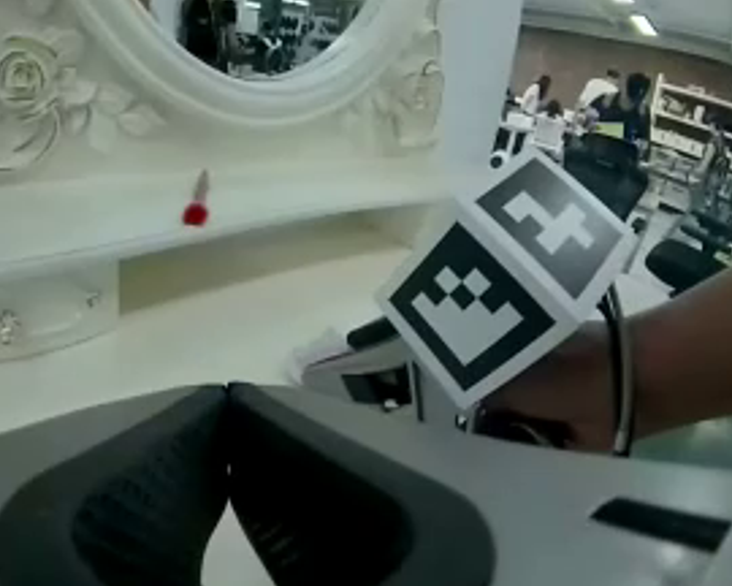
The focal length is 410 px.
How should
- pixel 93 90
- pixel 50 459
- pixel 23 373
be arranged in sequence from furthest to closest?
pixel 93 90 → pixel 23 373 → pixel 50 459

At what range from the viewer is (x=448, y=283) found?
17.2 centimetres

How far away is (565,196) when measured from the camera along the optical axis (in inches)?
6.93

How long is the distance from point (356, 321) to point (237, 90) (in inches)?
10.09

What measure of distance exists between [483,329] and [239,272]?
0.305 m

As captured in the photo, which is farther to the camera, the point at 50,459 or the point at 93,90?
the point at 93,90

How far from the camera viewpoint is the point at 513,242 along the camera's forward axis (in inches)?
6.17

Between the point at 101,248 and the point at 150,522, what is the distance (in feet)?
0.694

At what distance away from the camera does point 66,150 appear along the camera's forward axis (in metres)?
0.273

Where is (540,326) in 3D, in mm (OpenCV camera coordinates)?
(63, 13, 156)

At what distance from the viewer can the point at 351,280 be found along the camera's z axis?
467 mm

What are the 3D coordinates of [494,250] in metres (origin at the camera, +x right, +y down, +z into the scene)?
(0.048, -0.014, 0.157)

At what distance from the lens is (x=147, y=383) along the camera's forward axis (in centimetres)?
27.0

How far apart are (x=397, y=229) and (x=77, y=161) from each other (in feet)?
1.351

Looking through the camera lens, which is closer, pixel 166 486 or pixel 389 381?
pixel 166 486

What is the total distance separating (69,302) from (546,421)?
0.294 meters

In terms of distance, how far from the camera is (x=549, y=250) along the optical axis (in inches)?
6.28

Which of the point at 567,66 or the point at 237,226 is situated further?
the point at 567,66

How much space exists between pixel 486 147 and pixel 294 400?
91.2cm

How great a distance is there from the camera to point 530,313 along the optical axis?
15.7cm

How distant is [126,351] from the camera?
283 millimetres

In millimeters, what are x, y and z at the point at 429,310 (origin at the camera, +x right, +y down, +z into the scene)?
(27, 8, 181)

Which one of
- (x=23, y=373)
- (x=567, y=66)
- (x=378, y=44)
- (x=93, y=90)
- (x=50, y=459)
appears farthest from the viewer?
(x=567, y=66)
